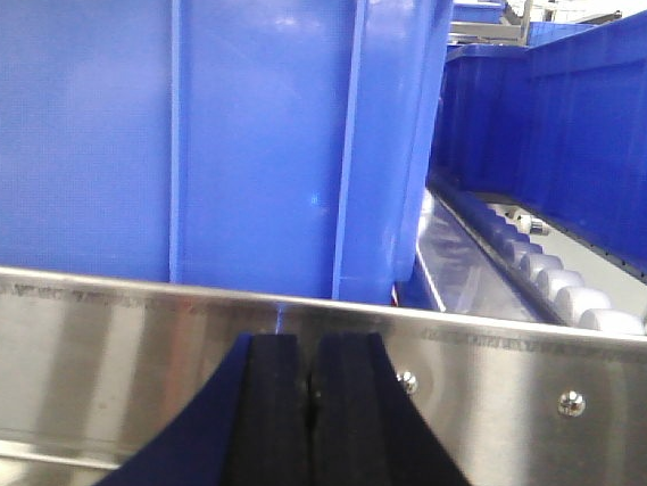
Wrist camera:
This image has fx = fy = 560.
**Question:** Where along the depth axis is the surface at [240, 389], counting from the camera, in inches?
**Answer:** 3.7 inches

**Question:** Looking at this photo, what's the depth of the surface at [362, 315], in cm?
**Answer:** 21.7 centimeters

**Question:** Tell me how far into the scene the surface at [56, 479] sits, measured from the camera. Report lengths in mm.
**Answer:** 229 millimeters

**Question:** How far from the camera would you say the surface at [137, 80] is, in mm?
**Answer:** 199 millimeters

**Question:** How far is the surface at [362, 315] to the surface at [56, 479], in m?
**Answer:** 0.141 meters

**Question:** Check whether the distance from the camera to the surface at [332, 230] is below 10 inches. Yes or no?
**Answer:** Yes

